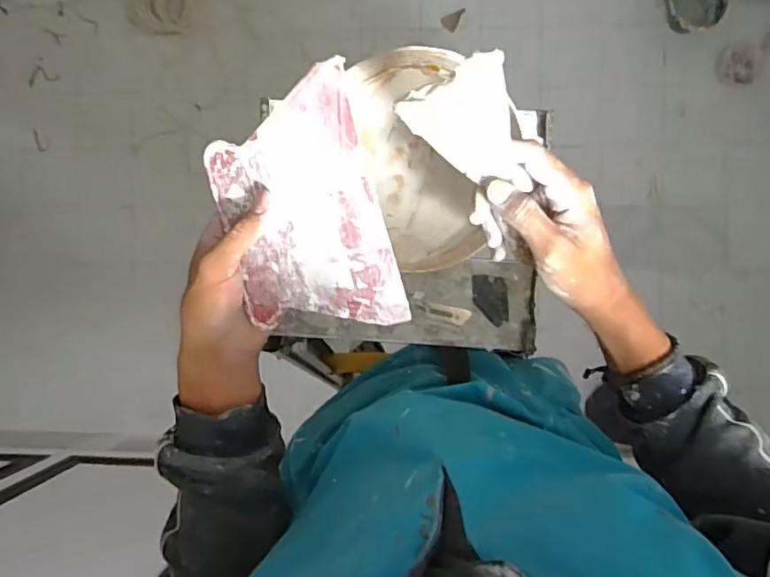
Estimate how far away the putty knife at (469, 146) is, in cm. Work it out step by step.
Opposite edges: (397, 102), (504, 256)
Physical size across the view ≈ 13.4 cm
Size in the image = sqrt((504 - 397)^2 + (256 - 102)^2) = 188 px
Focal length ≈ 570 px
Distance from the camera = focal length * physical size / size in the image = 570 * 13.4 / 188 = 40.6 cm
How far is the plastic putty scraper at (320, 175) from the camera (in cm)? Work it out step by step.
Opposite edges: (318, 62), (386, 325)
Physical size across the view ≈ 18.7 cm
Size in the image = sqrt((386 - 318)^2 + (325 - 62)^2) = 272 px
Distance from the camera = focal length * physical size / size in the image = 570 * 18.7 / 272 = 39.2 cm
